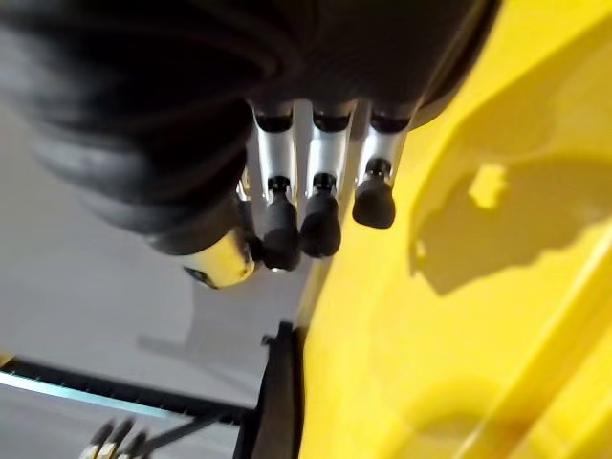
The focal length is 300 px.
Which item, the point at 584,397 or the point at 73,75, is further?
the point at 584,397

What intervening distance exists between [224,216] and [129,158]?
2.8 cm

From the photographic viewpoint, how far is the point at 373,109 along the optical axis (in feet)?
0.342

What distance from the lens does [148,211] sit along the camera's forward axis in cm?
7.2

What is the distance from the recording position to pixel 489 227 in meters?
0.117

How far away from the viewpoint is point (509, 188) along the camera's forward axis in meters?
0.112

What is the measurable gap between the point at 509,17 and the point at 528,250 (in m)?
0.098

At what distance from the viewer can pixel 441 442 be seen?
0.396 feet

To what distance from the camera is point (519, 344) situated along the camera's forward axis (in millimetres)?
101

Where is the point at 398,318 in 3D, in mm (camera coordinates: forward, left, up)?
(166, -59, -41)

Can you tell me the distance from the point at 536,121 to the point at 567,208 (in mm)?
33

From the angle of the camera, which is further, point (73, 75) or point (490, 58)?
point (490, 58)

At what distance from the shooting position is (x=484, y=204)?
0.398ft

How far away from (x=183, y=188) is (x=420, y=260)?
129 millimetres

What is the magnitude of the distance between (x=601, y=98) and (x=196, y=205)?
4.64 inches

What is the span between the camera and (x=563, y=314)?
0.304 feet

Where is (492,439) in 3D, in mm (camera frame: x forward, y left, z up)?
(110, -73, -71)

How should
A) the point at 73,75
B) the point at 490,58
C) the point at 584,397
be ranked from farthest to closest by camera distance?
the point at 490,58 → the point at 584,397 → the point at 73,75

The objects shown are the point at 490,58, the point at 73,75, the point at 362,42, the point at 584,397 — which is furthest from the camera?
the point at 490,58

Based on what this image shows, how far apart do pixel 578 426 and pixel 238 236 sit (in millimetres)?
126

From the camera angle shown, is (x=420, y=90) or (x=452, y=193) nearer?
(x=420, y=90)

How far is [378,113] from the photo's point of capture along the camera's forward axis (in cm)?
10.6

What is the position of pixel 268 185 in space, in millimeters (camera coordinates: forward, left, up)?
(134, 10, 26)
